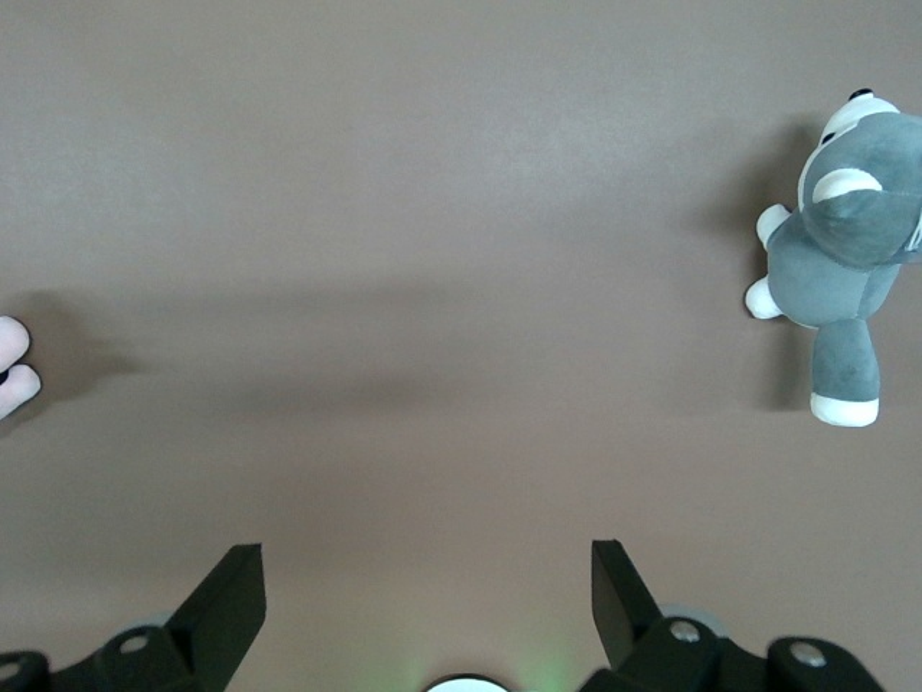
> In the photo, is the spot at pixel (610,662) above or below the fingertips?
below
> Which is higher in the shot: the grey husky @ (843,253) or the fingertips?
the grey husky @ (843,253)
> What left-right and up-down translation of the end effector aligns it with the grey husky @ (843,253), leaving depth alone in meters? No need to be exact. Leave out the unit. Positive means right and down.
[0.31, -0.10]
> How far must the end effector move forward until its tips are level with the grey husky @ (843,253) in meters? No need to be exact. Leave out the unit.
0.28
